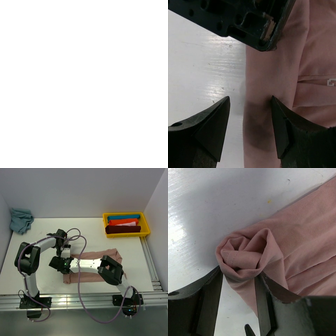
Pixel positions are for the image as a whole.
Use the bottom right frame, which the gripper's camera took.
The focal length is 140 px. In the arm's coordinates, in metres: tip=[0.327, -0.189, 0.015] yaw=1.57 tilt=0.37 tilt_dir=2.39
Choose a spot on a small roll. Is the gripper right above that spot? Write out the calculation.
Small roll: at (245, 255)
Where the gripper would land: (238, 269)
Gap right in the image: about 0.004 m
Gap up in the image: about 0.026 m
Image right, in the arm's axes = (cos(yaw), sin(yaw)) = (cos(1.57), sin(1.57)) = (0.001, 1.000)
Image up, in the arm's axes = (-sin(yaw), cos(yaw)) = (-1.000, 0.001)
Move = gap right * image right + gap up * image up = 0.004 * (0.001, 1.000) + 0.026 * (-1.000, 0.001) = (-0.026, 0.004) m
Target = tip + move = (0.327, -0.189) + (-0.026, 0.004) = (0.301, -0.185) m
Distance to move = sqrt((-0.026)^2 + 0.004^2) = 0.026 m
Lined up (within 0.02 m)? 0.026 >= 0.02, so no
